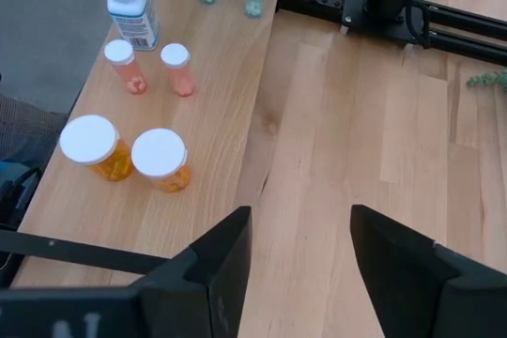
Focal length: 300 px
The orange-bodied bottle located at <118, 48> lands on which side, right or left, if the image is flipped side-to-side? right
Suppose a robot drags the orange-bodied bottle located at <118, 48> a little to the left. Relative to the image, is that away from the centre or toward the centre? away from the centre
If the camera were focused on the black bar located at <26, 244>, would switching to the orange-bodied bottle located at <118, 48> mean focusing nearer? no
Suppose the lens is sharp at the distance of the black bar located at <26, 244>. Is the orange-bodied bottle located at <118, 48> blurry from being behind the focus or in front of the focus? behind the focus
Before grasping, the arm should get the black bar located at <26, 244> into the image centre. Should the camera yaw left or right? left
